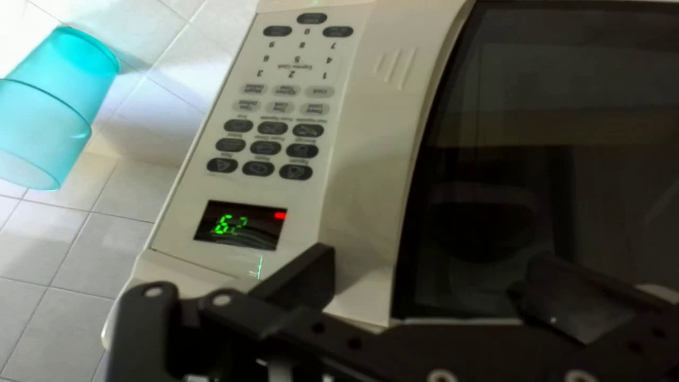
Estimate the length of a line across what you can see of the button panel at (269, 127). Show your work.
Actual size ≈ 1.5 cm
Edges: (258, 127), (288, 127)
Apparent size = 288 - 258 = 30 px
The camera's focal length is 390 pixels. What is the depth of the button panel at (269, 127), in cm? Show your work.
Distance from the camera = focal length × actual size / apparent size = 390 × 1.5 / 30 = 19.5 cm
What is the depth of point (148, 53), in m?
0.380
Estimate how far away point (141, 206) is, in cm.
55.5
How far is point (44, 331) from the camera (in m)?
0.475
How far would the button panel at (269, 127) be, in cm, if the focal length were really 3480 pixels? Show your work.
Distance from the camera = focal length × actual size / apparent size = 3480 × 1.5 / 30 = 174.0 cm
